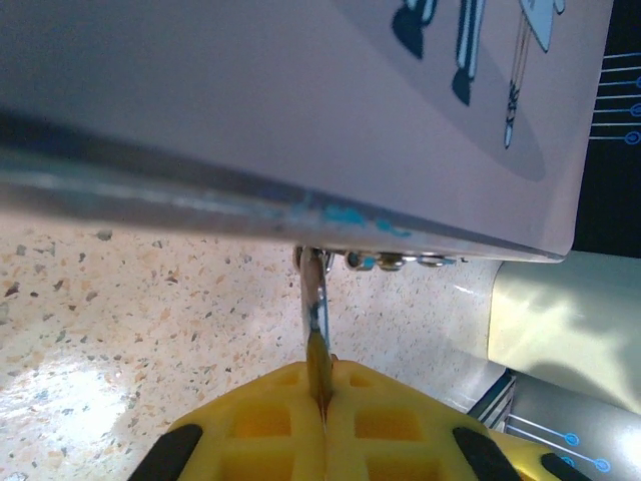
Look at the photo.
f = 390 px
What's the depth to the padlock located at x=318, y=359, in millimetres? 73 millimetres.
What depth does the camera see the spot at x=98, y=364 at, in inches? 4.1 inches.
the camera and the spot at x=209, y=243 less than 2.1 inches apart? No.
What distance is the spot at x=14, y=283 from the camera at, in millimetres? 87 millimetres.
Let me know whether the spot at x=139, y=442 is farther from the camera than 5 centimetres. Yes.
